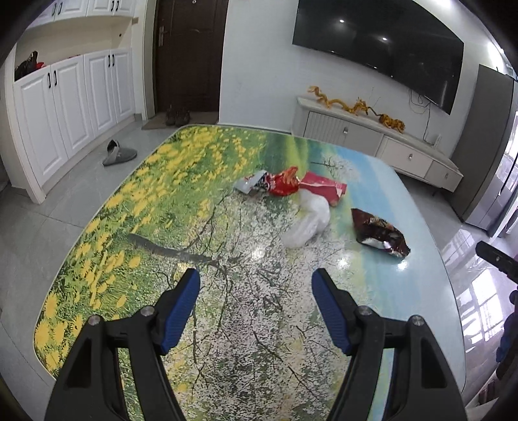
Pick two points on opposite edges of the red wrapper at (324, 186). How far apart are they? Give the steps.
Actual size ~ 6.2 cm
Endpoints: (305, 175), (341, 196)
Size in the image = sqrt((341 - 305)**2 + (196 - 175)**2) = 42 px
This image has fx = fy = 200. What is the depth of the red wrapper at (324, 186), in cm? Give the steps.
Depth = focal length * actual size / size in the image = 200 * 6.2 / 42 = 29.5 cm
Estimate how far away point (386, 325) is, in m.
0.06
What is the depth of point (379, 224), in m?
0.23
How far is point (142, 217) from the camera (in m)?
0.24
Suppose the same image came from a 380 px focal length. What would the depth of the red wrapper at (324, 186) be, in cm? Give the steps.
Depth = focal length * actual size / size in the image = 380 * 6.2 / 42 = 56.1 cm
